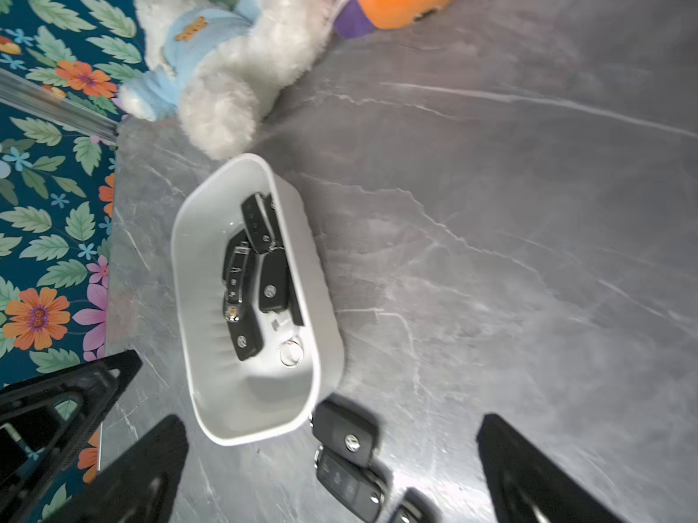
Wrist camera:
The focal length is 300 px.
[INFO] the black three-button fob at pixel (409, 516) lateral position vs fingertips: 7 cm to the right.
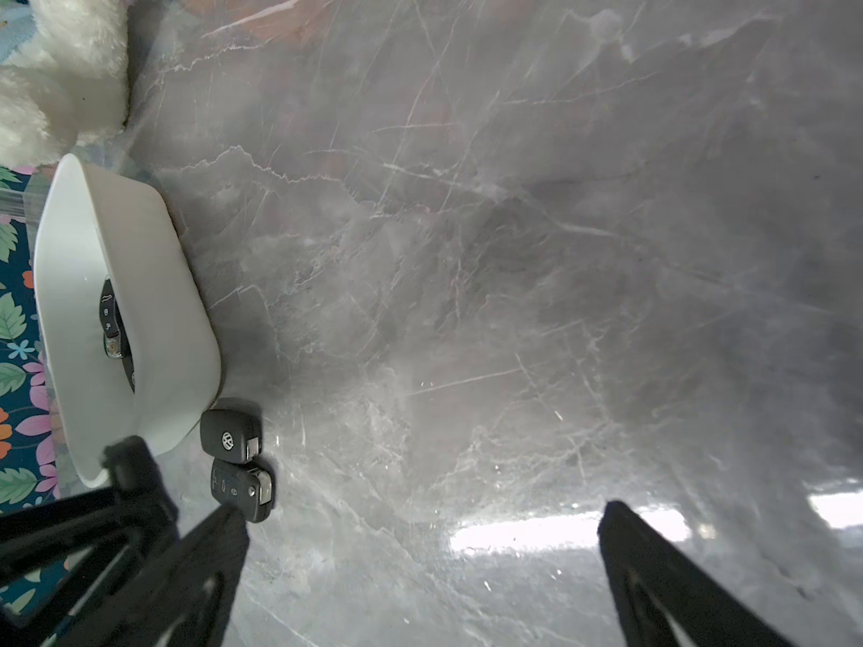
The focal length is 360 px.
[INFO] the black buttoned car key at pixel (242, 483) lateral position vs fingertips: 12 cm to the left.
